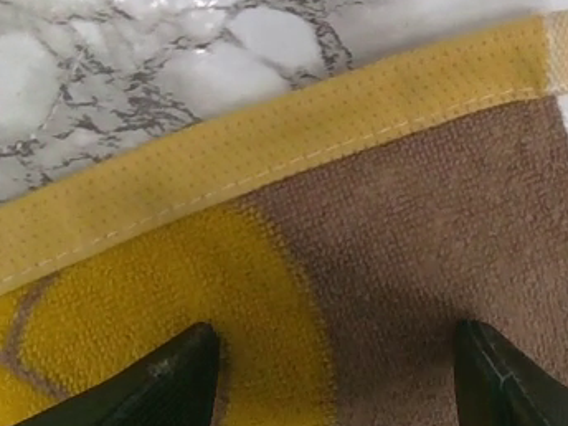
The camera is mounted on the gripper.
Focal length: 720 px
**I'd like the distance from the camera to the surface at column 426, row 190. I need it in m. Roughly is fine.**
About 0.14 metres

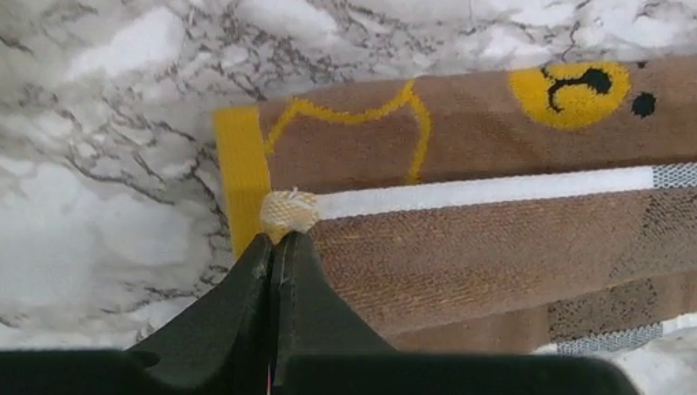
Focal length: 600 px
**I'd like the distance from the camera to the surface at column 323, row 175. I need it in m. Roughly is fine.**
About 0.21 metres

